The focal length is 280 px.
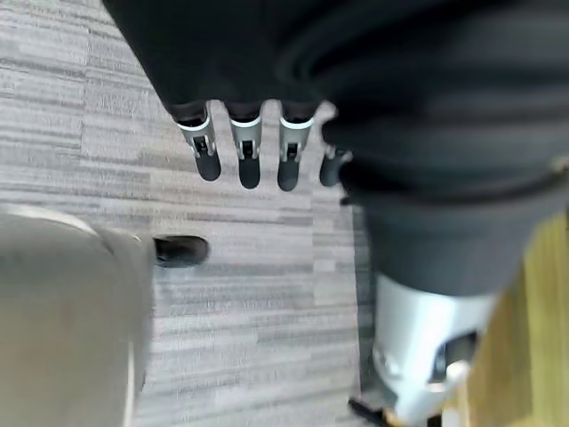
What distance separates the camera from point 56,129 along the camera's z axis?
1.708 feet

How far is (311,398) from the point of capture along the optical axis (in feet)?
2.232

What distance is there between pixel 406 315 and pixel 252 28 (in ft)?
0.255

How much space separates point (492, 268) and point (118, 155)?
655 mm

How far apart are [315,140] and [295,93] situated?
72.4cm

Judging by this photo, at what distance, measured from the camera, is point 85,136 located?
0.540 metres

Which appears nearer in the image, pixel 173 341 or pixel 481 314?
pixel 481 314

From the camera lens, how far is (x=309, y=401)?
26.72 inches

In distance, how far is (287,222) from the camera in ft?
2.316

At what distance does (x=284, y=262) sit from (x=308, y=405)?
34.7 centimetres

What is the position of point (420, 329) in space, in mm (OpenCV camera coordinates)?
(34, 26, 73)

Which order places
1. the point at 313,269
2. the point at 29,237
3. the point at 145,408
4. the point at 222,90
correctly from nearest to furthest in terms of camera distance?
the point at 222,90, the point at 29,237, the point at 145,408, the point at 313,269

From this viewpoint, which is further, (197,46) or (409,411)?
(409,411)

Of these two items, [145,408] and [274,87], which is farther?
[145,408]

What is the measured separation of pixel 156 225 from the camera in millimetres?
577

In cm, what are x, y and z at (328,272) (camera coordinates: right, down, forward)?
(9.8, 11.1, 74.1)

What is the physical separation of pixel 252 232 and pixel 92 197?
325 millimetres

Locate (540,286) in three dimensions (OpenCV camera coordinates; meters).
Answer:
(0.370, 0.082, 0.413)

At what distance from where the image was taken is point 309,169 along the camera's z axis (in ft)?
2.468

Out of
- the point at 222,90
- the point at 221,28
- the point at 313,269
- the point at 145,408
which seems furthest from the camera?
the point at 313,269

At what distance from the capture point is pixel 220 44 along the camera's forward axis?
0.066 m

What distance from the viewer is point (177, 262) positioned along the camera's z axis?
1.822 ft
